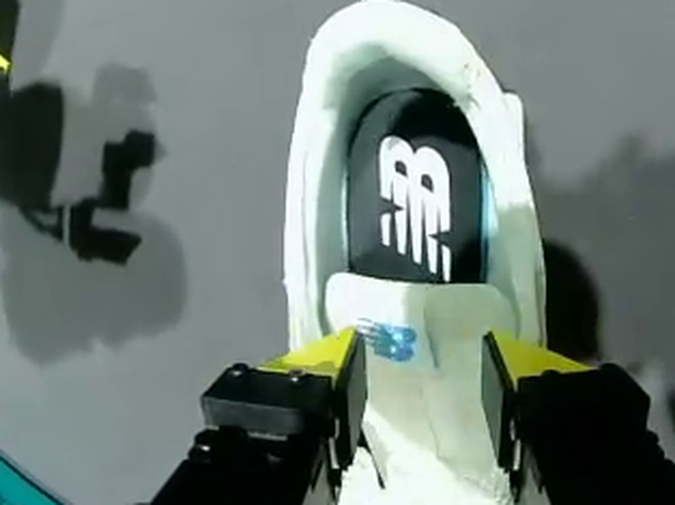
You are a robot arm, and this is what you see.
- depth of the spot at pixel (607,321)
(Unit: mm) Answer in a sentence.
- The estimated depth of the spot at pixel (607,321) from the camera is 199 mm.
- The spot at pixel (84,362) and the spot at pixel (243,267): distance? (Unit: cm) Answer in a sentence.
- The distance from the spot at pixel (84,362) to the spot at pixel (243,267) is 17.5 cm.
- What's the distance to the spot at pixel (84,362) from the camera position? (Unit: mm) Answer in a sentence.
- In camera coordinates, the spot at pixel (84,362) has a depth of 309 mm.
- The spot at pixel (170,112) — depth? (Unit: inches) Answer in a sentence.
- Relative to the camera, the spot at pixel (170,112) sits at a depth of 10.6 in.
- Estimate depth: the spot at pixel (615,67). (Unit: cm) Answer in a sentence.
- Relative to the camera, the spot at pixel (615,67) sits at a depth of 18.8 cm.
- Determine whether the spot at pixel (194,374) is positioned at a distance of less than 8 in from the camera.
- no
